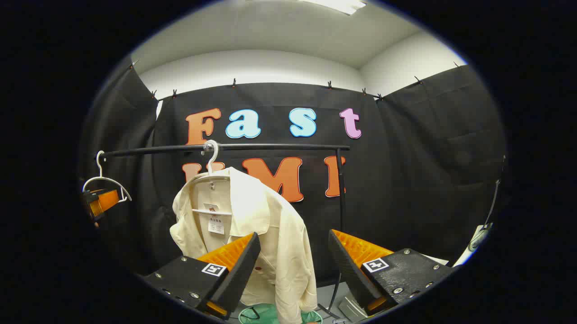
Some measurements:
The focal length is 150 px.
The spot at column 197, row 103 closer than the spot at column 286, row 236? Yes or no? No.
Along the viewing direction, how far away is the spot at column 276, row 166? 909 mm.
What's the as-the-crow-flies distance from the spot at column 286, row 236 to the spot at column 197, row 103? 1254 mm.
